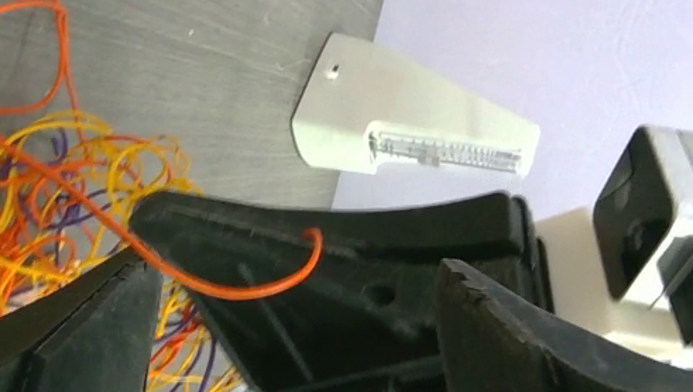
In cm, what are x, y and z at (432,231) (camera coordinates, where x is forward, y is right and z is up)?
(19.8, 2.7, -1.2)

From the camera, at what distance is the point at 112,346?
110 mm

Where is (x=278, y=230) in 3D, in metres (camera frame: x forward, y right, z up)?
(0.192, -0.022, -0.011)

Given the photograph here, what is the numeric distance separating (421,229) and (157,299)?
0.089m

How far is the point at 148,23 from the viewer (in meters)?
0.308

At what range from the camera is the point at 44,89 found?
9.94 inches

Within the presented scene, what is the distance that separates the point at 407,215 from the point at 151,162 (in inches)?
7.45

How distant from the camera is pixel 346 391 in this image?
0.654 ft

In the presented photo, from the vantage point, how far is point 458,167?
54.2 centimetres

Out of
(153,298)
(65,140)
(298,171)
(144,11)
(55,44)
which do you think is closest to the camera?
(153,298)

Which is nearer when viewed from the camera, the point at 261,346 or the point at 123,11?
the point at 261,346

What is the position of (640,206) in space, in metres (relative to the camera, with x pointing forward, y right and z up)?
(0.178, 0.083, -0.003)

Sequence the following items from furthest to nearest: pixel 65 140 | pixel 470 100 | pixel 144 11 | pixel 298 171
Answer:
pixel 298 171 → pixel 470 100 → pixel 144 11 → pixel 65 140

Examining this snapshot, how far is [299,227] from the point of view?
0.195m

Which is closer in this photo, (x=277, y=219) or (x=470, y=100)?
(x=277, y=219)

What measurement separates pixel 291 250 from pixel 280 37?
31.0 centimetres

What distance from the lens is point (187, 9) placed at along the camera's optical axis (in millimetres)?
336

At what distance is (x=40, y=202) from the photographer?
256 mm

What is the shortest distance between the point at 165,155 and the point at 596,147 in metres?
0.502

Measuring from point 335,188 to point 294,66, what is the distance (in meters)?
0.234

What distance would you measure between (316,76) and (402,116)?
8.5 centimetres

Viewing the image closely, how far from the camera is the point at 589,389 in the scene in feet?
0.234

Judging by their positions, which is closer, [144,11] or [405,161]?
[144,11]
